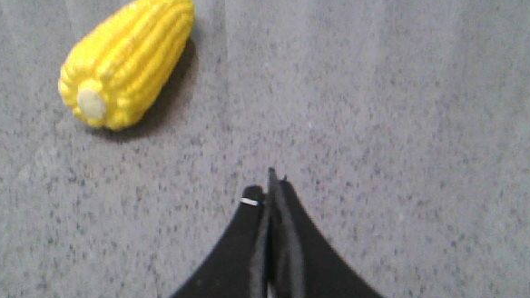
Side offset from my fingertips to the corn at pixel x=116, y=70?
=> 80 millimeters left
How far forward is the corn at pixel x=116, y=70, measured from the fingertips along where the gripper points?
=> approximately 124 millimeters
